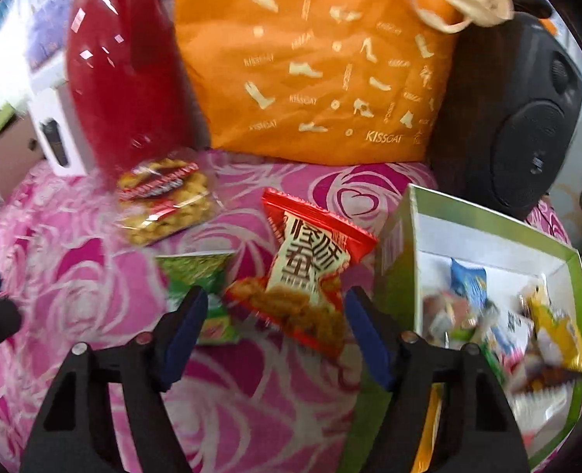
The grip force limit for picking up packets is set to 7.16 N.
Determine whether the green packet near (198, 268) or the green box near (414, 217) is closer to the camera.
The green box

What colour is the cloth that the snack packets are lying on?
The cloth is pink with a pale swirling pattern.

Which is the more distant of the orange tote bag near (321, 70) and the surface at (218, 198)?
The surface at (218, 198)

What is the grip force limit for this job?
The grip force limit is 7.16 N.

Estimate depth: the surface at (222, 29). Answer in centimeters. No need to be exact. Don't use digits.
Twelve centimetres

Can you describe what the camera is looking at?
Several snack packets lie on a patterned cloth, with a large printed bag and a red rounded object behind them. An open box holding more small packets stands on the right, next to a black speaker-like object. Dark gripper fingers reach in from the bottom of the view.

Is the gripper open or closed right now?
The gripper is open, with a gap between its fingers.

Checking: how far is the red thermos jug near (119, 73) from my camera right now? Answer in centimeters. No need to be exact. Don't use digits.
Thirteen centimetres

